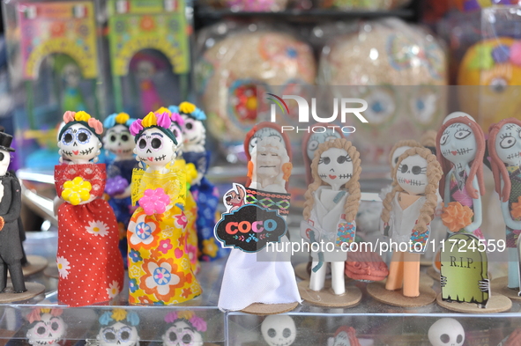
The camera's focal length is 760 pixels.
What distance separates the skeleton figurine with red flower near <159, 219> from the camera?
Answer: 59.1cm or so.
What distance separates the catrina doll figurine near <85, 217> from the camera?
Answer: 60.2cm or so.
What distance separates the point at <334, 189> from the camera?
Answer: 58.8cm or so.
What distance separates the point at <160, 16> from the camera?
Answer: 83.3cm or so.
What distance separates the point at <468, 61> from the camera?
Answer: 82.5cm or so.
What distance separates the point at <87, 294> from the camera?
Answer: 59.1cm or so.
